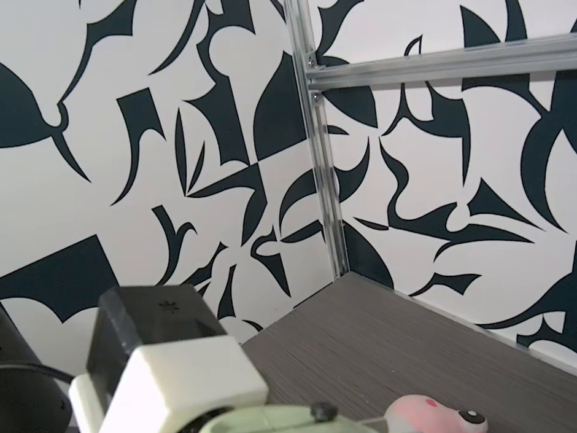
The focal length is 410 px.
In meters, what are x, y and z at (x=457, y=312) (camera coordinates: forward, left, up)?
(0.724, -0.303, -0.162)

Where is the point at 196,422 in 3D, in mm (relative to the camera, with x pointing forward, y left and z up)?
(95, 22, -47)

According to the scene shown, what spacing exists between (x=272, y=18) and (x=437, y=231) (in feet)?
1.509

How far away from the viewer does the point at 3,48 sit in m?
0.571

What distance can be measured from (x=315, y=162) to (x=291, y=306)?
0.307 m

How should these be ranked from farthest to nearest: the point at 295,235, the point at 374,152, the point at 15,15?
the point at 295,235, the point at 374,152, the point at 15,15

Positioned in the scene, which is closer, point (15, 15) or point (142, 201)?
point (15, 15)

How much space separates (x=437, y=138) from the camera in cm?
64.7

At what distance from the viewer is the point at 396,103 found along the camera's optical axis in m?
0.687

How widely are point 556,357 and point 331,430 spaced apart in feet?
2.199

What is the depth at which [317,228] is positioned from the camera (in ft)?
3.077

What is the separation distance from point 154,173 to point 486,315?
60.3 cm

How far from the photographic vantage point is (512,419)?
0.524 metres

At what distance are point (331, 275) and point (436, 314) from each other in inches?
11.75

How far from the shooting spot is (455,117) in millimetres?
612

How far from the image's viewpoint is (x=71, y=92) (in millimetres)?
624

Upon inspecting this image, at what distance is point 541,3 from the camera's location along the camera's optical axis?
48.1cm

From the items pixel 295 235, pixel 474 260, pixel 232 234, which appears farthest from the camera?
pixel 295 235

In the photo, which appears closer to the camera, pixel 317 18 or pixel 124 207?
pixel 124 207

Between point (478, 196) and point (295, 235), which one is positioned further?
point (295, 235)

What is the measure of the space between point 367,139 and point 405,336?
1.108 ft

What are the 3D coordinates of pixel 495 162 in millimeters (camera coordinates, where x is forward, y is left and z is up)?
(584, -287, 67)

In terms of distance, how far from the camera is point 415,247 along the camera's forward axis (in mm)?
757
